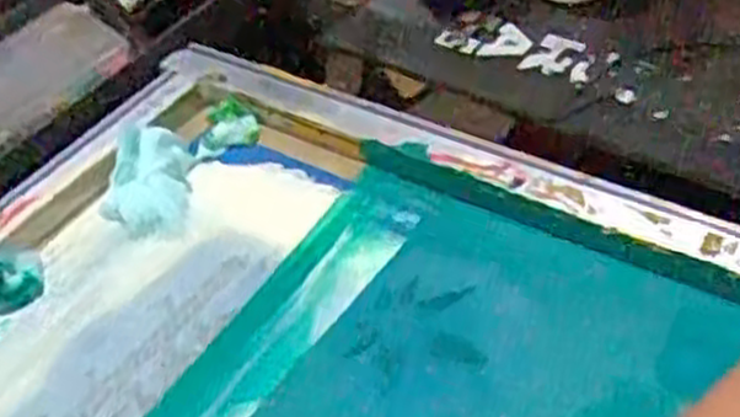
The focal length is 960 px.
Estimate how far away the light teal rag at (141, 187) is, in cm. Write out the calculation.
Edges: (146, 125), (146, 235)
Physical size: about 8.5 cm
Size in the image = 235 - 125 = 110 px
Depth = focal length * physical size / size in the image = 960 * 8.5 / 110 = 74.2 cm
